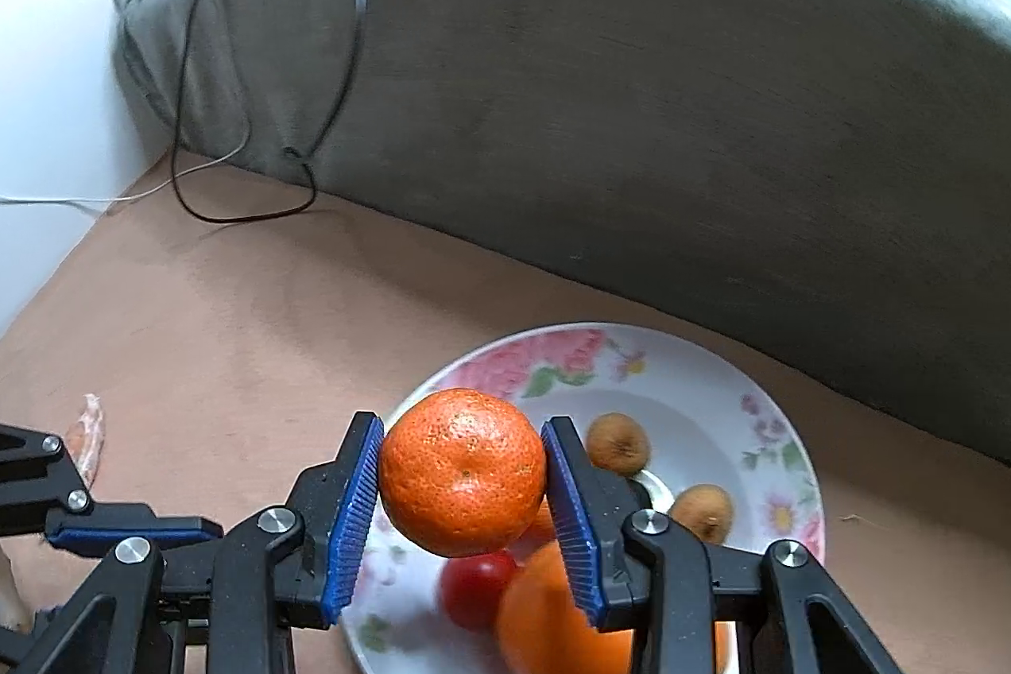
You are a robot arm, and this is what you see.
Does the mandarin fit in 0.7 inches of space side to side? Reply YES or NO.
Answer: NO
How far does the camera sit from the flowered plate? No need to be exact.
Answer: 6 inches
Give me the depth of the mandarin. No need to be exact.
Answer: 4 inches
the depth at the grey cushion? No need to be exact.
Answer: 6 inches
